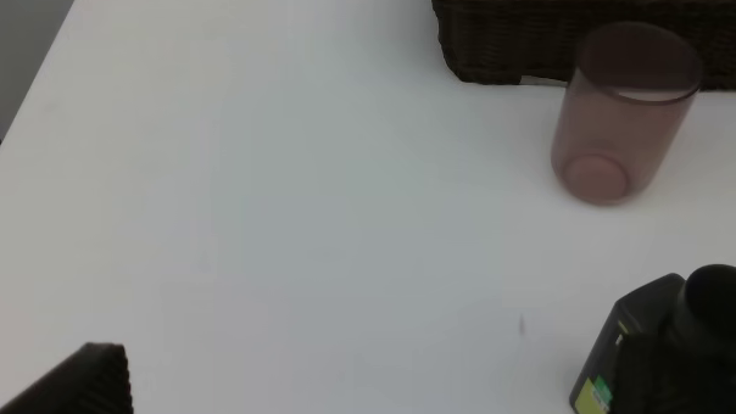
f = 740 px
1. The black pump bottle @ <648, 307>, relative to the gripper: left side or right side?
Right.
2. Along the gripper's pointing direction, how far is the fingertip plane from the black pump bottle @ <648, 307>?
153 millimetres.
